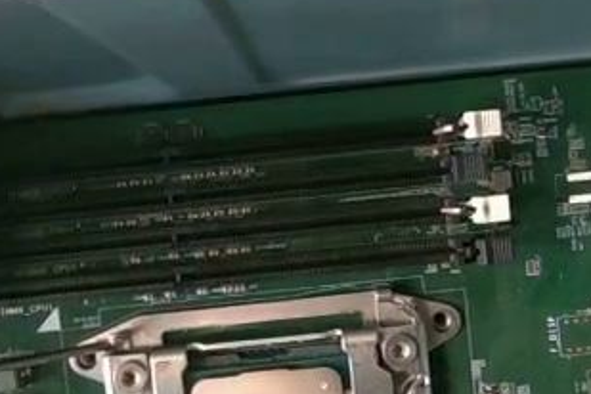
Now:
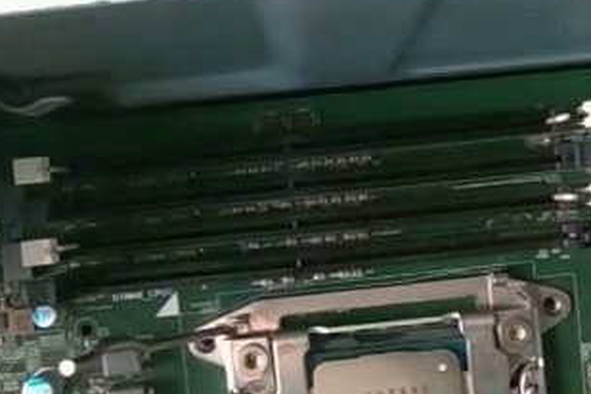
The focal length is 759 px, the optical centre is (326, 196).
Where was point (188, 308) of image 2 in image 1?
[69, 324]
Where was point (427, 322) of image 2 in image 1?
[310, 338]
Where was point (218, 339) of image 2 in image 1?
[99, 355]
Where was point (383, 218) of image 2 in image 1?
[267, 232]
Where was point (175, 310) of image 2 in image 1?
[56, 326]
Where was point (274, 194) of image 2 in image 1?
[155, 207]
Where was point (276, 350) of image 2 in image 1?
[153, 368]
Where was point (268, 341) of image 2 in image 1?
[147, 358]
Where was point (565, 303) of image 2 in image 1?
[455, 319]
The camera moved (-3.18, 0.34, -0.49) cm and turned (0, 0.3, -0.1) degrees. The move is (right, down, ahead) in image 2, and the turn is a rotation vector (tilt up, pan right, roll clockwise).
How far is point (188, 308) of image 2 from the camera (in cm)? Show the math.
Same point in image 1: (69, 324)
Lens distortion: small
Without the rotation = (69, 324) rotated by (0, -0.3, 0.1) degrees = (64, 324)
Shift in x = 64 − 188 = -124 px
Pixels from centre = 64 − 326 = -262 px
Depth = (focal length × move right − pixels from centre × move ahead) / shift = (759 × (-3.18) − (-262) × (-0.49)) / (-124) = (-2413.62 − 128.38) / (-124) = -2542 / (-124) = 20.5 cm
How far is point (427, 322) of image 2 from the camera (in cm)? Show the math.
Same point in image 1: (310, 338)
Lens distortion: small
Without the rotation = (310, 338) rotated by (0, -0.3, 0.1) degrees = (306, 338)
Shift in x = 306 − 427 = -121 px
Pixels from centre = 306 − 326 = -20 px
Depth = (focal length × move right − pixels from centre × move ahead) / shift = (759 × (-3.18) − (-20) × (-0.49)) / (-121) = (-2413.62 − 9.8) / (-121) = -2423.42 / (-121) = 20.0 cm
